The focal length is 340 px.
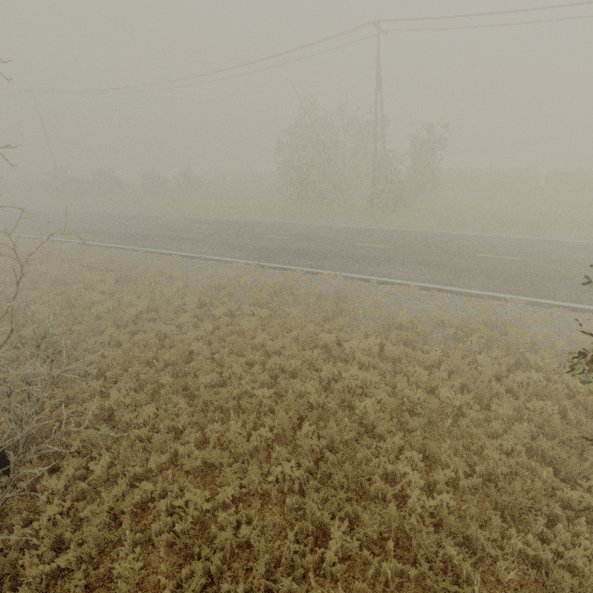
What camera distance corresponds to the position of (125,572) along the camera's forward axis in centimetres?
554

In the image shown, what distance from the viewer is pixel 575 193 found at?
2425 cm

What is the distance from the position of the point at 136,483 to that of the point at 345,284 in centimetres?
1009

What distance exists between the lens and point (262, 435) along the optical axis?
788 cm

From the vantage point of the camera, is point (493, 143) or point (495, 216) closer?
point (495, 216)

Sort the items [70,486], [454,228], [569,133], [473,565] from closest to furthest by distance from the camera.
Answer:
[473,565]
[70,486]
[454,228]
[569,133]

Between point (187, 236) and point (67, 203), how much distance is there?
24.8 m

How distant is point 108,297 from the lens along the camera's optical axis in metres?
15.1

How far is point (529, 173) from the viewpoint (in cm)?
2680

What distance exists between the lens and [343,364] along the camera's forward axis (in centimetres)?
997

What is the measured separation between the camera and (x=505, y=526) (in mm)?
5771

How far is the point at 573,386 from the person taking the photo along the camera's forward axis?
27.0 ft

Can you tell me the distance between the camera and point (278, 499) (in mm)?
6861

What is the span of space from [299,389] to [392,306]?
5117 millimetres

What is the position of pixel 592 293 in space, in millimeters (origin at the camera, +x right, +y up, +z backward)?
(10415, 118, -11757)

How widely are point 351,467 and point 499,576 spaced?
8.77ft

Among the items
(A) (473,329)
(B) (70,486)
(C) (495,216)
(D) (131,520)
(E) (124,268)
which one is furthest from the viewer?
(C) (495,216)

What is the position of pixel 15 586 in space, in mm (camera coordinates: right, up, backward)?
(-4662, -4792, -6061)

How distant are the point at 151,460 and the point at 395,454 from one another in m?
5.15

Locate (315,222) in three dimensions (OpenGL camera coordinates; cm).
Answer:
(132, 525, -2366)

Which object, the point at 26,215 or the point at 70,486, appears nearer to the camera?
the point at 70,486

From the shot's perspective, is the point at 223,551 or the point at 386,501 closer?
the point at 223,551

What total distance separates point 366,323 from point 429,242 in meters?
8.23
